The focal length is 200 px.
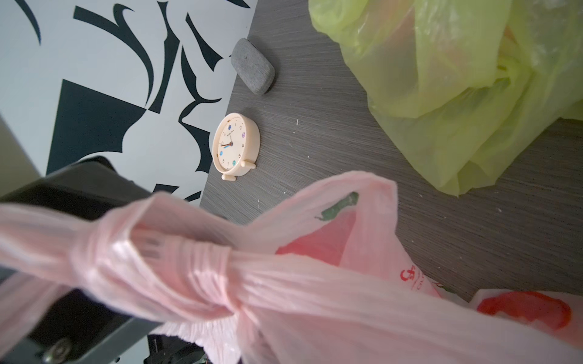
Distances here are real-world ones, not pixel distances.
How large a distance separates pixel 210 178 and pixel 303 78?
1.088ft

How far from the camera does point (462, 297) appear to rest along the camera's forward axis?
19.8 centimetres

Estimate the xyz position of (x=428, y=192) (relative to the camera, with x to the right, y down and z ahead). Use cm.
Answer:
(16.4, 0.9, 22.6)

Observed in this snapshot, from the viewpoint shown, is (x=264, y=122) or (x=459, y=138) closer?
(x=459, y=138)

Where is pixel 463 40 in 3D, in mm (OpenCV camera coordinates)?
(94, -69, 105)

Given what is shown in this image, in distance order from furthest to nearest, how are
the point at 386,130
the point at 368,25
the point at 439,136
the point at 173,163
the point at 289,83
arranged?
the point at 173,163 → the point at 289,83 → the point at 386,130 → the point at 439,136 → the point at 368,25

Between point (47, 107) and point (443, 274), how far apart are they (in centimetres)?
64.7

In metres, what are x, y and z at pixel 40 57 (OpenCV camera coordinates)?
(-0.408, -0.201, 0.345)

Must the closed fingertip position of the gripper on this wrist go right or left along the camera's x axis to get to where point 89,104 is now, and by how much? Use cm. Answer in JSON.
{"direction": "left", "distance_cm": 37.9}

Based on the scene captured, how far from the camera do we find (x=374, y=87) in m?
0.186

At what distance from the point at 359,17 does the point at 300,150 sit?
0.734 feet

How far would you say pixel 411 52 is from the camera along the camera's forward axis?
0.134m

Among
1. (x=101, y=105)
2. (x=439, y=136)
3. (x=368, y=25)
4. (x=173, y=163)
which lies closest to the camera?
(x=368, y=25)

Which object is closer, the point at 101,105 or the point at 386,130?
the point at 386,130

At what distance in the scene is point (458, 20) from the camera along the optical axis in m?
0.100

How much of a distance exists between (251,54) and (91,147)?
380 millimetres

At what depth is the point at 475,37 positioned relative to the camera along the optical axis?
0.102 m

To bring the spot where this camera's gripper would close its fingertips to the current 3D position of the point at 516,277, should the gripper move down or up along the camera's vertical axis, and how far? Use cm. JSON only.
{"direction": "down", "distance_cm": 2.5}

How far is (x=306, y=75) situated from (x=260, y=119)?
0.407 ft

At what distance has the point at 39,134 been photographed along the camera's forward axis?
37.1cm

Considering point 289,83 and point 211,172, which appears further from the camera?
point 211,172

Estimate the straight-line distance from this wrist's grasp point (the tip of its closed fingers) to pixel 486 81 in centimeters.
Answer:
16.0

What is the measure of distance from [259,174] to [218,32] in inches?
14.76

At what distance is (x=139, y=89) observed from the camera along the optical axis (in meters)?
0.450

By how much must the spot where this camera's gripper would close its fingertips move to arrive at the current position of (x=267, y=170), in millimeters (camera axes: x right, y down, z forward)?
(-27, -75, 307)

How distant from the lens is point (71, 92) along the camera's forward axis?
383 mm

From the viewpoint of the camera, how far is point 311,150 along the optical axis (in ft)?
1.104
